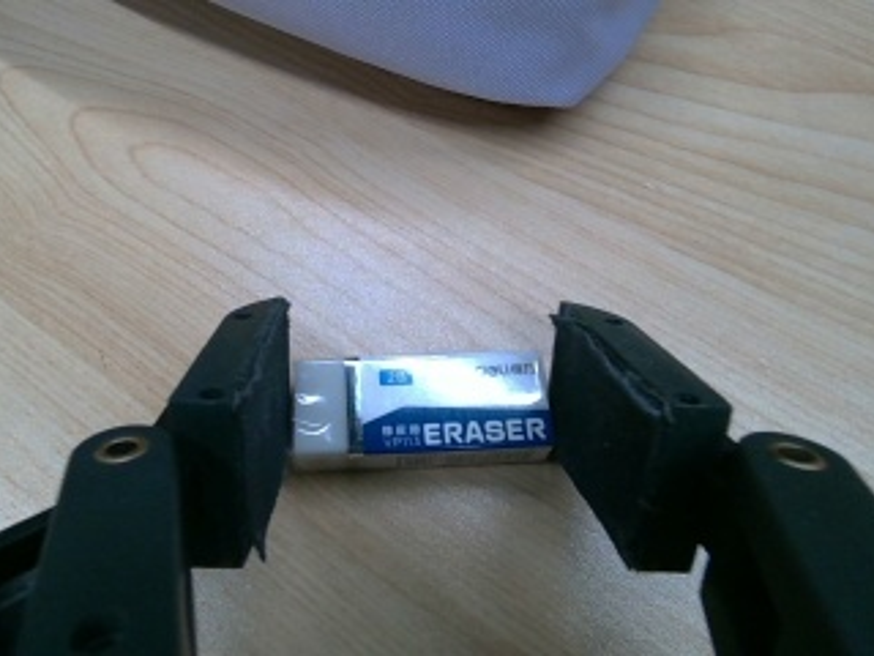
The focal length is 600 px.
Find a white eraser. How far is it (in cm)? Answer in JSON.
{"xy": [421, 411], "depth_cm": 8.9}
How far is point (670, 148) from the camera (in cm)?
14.3
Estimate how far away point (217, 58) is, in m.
0.160
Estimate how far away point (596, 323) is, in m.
0.085
